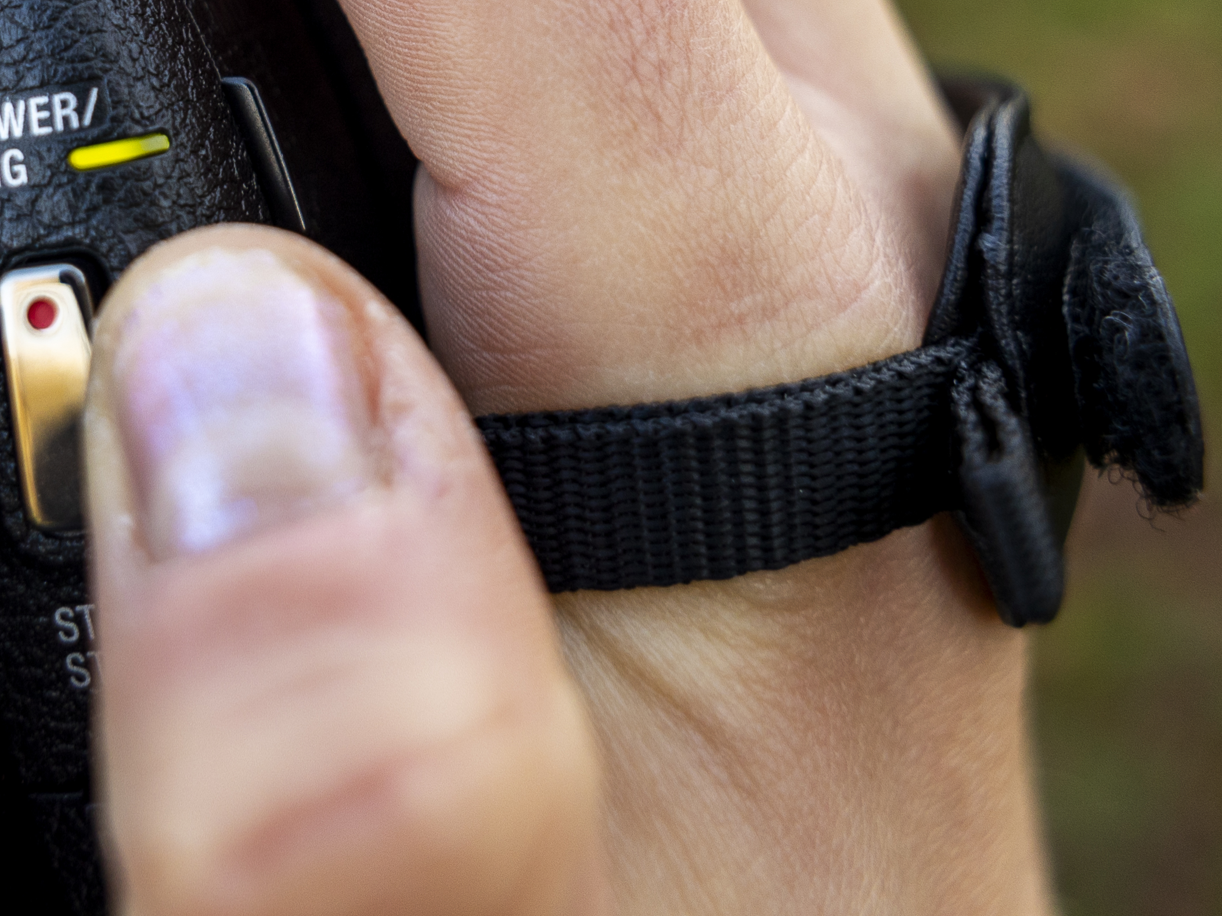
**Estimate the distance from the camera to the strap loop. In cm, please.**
Maybe 23 cm.

